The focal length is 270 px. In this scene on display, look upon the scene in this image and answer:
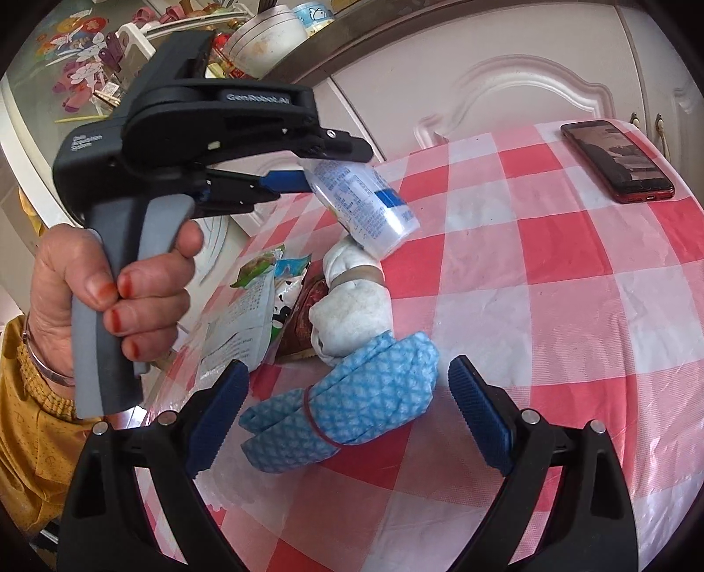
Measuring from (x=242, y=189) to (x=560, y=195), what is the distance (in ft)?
0.764

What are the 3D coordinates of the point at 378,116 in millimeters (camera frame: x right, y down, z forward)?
(40, -228, 308)

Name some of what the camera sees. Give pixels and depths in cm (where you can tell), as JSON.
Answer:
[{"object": "counter", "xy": [550, 286], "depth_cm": 11.6}, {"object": "white cloth roll", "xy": [352, 313], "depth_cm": 14.2}, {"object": "phone", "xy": [616, 161]}]

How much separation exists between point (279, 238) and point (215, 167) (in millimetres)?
251

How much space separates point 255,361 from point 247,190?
0.402 feet

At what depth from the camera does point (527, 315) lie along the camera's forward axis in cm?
11.7

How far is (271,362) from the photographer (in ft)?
0.678

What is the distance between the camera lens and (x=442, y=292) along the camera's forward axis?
159mm

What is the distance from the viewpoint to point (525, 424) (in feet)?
0.203

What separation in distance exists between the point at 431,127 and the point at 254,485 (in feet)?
1.363

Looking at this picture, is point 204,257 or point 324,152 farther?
point 204,257

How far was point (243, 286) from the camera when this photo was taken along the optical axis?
283 mm

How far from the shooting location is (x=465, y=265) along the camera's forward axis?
161 mm

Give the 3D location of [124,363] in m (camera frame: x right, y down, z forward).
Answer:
(-0.102, 0.035, 0.087)

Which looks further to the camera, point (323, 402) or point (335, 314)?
point (335, 314)

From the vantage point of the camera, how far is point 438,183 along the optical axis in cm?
23.8

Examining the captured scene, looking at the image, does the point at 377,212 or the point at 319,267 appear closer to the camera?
the point at 377,212

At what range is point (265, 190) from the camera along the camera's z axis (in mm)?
181
